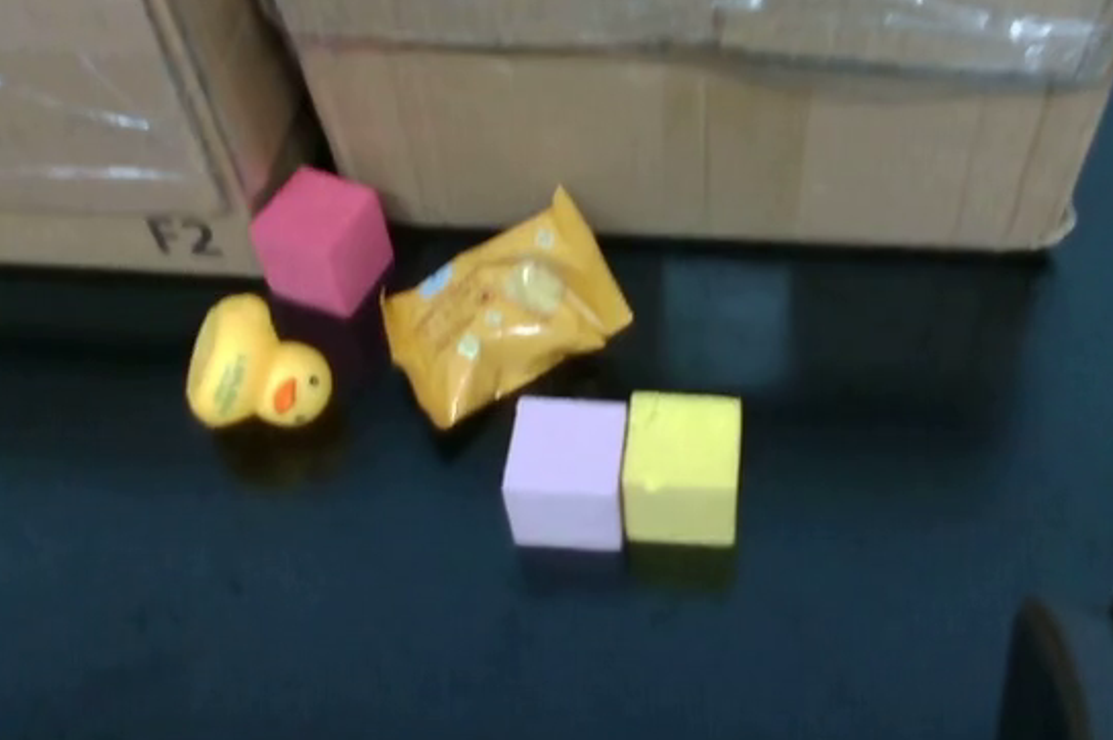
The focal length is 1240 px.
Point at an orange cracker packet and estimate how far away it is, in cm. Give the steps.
Pixel: (528, 301)
Edge pixels: (409, 377), (600, 254)
Span in the image = sqrt((600 - 409)**2 + (377 - 254)**2) = 227 px
True span ~ 8.2 cm
Distance from the camera = focal length * true span / span in the image = 1240 * 8.2 / 227 = 44.8 cm
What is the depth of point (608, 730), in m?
0.367
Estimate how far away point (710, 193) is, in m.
0.473
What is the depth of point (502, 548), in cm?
40.7
